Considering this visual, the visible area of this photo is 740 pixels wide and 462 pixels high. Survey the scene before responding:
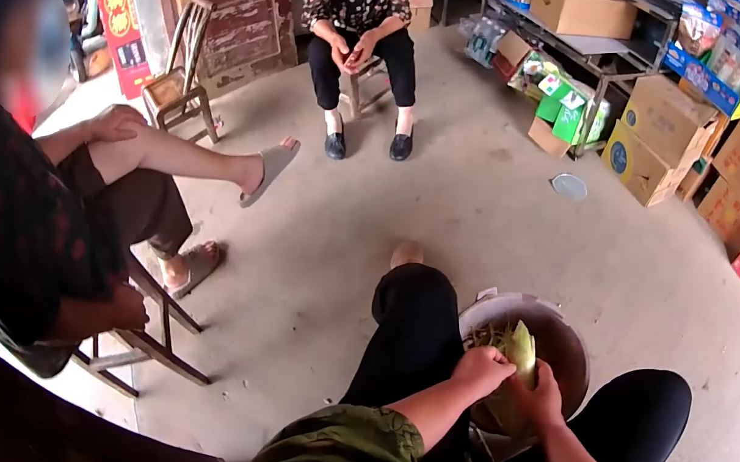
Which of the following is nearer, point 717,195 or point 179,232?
point 179,232

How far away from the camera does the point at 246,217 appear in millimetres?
1357

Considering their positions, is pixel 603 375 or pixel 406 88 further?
pixel 406 88

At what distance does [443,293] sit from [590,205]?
1.001m

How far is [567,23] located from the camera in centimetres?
130.5

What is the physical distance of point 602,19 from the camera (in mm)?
1247

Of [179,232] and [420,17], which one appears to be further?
[420,17]

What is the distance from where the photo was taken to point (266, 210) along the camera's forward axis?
1378 millimetres

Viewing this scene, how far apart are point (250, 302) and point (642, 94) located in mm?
1691

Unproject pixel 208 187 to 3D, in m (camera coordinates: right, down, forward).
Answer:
(-0.669, -0.153, 1.443)

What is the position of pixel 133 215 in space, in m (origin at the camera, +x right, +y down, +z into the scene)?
(-0.543, -0.010, 0.734)

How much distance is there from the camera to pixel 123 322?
62.2 cm

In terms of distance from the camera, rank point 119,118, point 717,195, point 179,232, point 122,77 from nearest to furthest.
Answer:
point 119,118, point 179,232, point 717,195, point 122,77

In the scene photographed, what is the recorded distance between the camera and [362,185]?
1430 millimetres

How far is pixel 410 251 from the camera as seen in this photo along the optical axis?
1.211 m

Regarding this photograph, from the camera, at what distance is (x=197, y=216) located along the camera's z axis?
4.524 feet

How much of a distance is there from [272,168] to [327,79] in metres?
0.471

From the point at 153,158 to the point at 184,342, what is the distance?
1.814 feet

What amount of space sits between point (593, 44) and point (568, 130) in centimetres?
42.6

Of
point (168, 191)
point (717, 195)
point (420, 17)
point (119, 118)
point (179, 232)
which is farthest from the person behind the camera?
point (420, 17)

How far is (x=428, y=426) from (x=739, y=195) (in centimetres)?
167.6

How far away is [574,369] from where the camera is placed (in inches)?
28.14

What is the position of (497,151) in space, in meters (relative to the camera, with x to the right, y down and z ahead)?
(0.545, -0.340, 1.529)
